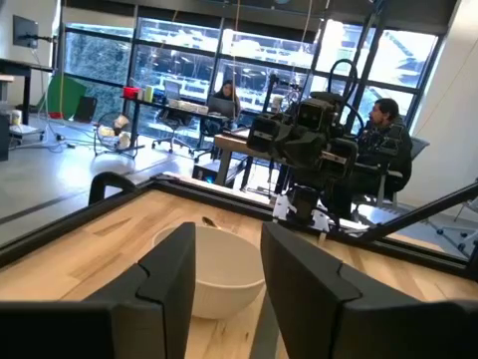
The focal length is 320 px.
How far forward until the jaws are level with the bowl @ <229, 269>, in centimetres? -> 29.2
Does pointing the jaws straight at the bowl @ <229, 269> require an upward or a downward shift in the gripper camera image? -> down
